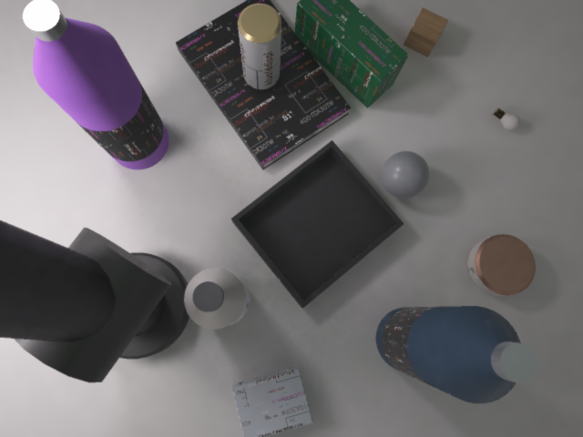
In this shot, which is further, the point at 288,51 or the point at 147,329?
the point at 288,51

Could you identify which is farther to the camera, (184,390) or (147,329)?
(184,390)

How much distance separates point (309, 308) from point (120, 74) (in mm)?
386

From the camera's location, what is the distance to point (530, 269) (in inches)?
26.29

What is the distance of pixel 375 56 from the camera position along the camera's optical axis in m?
0.657

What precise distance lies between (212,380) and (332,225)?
0.890 ft

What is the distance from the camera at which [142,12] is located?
29.64 inches

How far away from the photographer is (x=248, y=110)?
0.705 meters

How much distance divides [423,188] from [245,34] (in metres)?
0.311

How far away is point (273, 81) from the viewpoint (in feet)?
2.289

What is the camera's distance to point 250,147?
69.6cm

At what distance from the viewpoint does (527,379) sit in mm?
370

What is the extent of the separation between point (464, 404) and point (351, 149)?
393mm

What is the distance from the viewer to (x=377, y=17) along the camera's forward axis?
0.769 meters

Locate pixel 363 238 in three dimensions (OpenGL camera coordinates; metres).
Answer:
(0.105, -0.028, -0.698)

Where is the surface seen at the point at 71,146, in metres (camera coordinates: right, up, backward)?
(-0.322, 0.106, -0.708)

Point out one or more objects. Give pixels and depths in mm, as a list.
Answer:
- bulb [507,119]: 724 mm
- bottle [216,299]: 479 mm
- ball [405,175]: 653 mm
- block [425,32]: 719 mm

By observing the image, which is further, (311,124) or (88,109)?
(311,124)
